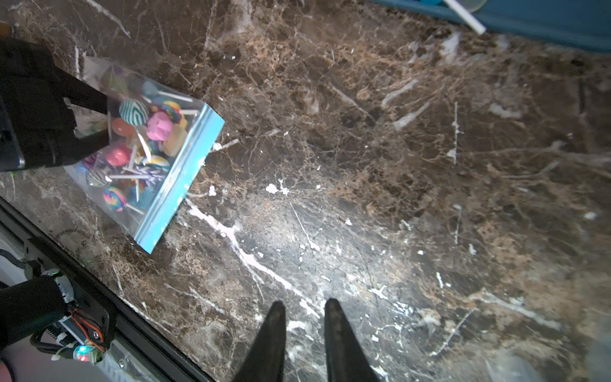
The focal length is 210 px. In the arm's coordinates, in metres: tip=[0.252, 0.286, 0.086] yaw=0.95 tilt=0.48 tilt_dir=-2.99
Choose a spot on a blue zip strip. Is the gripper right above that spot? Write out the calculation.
Blue zip strip: at (180, 179)
Spot straight below the gripper: (339, 248)
Gap right in the picture ~ -0.158 m
Gap up in the picture ~ 0.046 m
Picture right, in the arm's axes = (cos(yaw), sin(yaw)) = (cos(0.95), sin(0.95)) = (0.582, 0.813)
Picture up, in the arm's axes = (-sin(yaw), cos(yaw)) = (-0.813, 0.582)
Move = gap right * picture right + gap up * picture up = -0.158 * (0.582, 0.813) + 0.046 * (-0.813, 0.582) = (-0.129, -0.102) m
Goal = tip + move = (0.252, 0.286) + (-0.129, -0.102) = (0.123, 0.184) m
Length of the move = sqrt((-0.129)**2 + (-0.102)**2) = 0.164 m
Lined up (within 0.02 m)? 0.164 >= 0.02, so no
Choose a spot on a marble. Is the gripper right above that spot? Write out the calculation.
Marble: at (396, 199)
Spot straight below the gripper: (339, 248)
Gap right in the picture ~ 0.039 m
Gap up in the picture ~ 0.039 m
Picture right, in the arm's axes = (cos(yaw), sin(yaw)) = (cos(0.95), sin(0.95)) = (0.582, 0.813)
Picture up, in the arm's axes = (-sin(yaw), cos(yaw)) = (-0.813, 0.582)
Move = gap right * picture right + gap up * picture up = 0.039 * (0.582, 0.813) + 0.039 * (-0.813, 0.582) = (-0.009, 0.054) m
Goal = tip + move = (0.252, 0.286) + (-0.009, 0.054) = (0.243, 0.340) m
Length of the move = sqrt((-0.009)**2 + 0.054**2) = 0.055 m
Lined up (within 0.02 m)? 0.055 >= 0.02, so no
